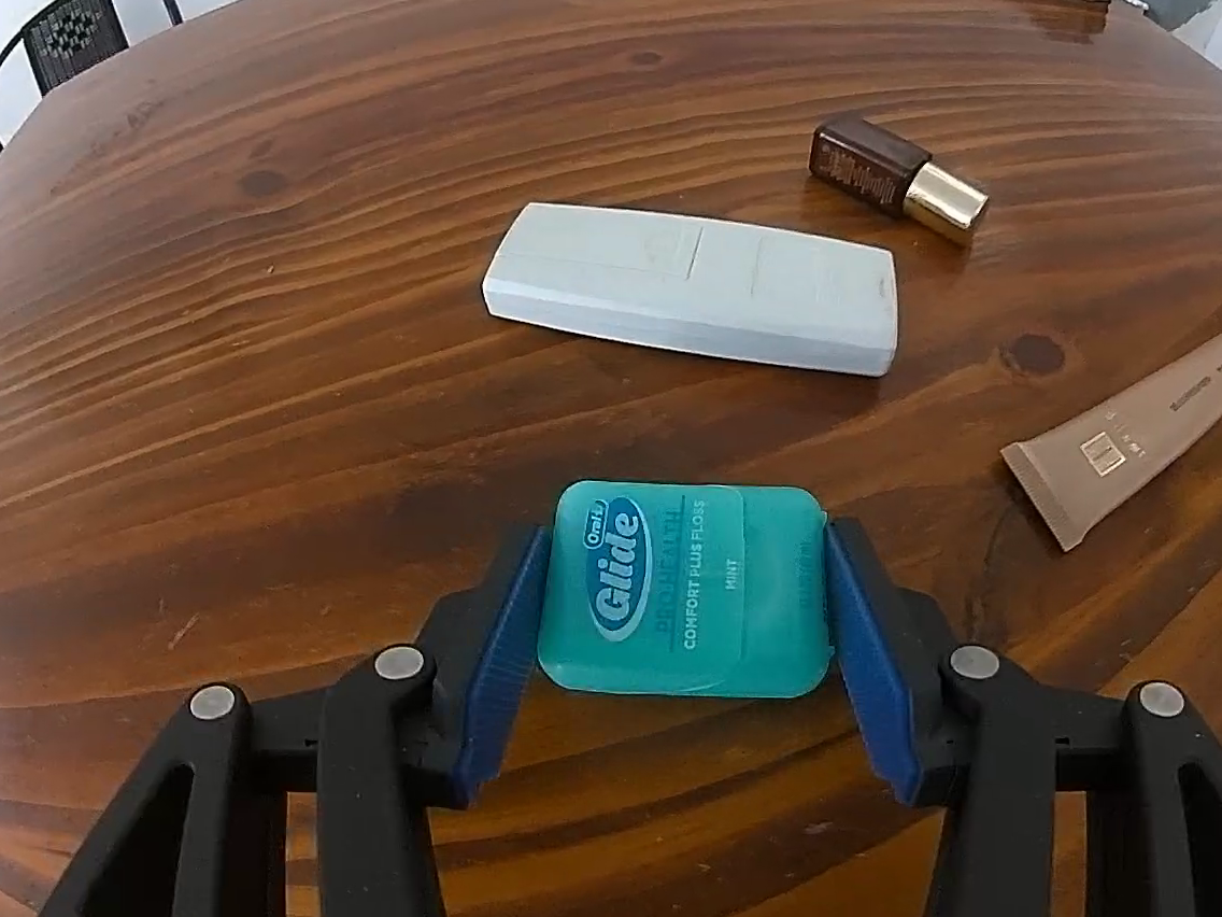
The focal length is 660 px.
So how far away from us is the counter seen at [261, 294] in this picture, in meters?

Its depth is about 0.181 m.

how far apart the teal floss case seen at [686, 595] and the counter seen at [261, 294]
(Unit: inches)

Somewhere around 6.5 in.

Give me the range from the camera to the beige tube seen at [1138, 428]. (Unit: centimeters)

Approximately 14.1 cm.

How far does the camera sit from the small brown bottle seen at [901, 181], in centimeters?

That's 19.0 cm.

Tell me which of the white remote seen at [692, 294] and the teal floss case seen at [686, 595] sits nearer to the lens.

The teal floss case, I think.

